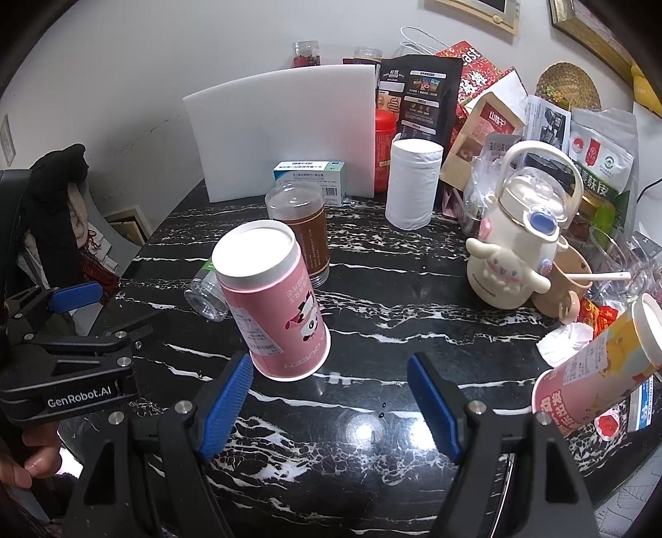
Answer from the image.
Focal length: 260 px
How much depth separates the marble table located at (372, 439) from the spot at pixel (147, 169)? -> 0.469 m
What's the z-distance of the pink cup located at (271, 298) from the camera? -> 0.163 m
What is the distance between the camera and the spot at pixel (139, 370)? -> 0.247 m
